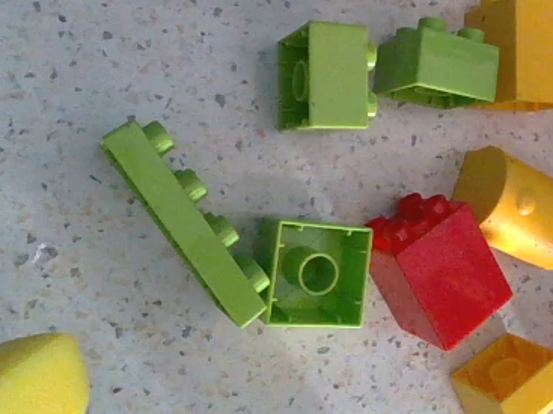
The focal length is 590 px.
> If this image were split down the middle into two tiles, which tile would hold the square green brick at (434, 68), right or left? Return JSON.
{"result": "right"}
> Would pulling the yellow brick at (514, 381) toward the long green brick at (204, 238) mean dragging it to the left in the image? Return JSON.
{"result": "yes"}
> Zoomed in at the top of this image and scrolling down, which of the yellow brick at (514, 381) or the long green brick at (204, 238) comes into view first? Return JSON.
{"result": "the long green brick"}
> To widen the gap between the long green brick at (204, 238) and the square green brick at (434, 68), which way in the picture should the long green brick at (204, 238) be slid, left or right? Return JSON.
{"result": "left"}
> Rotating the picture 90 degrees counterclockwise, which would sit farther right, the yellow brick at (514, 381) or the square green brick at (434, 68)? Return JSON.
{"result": "the yellow brick"}
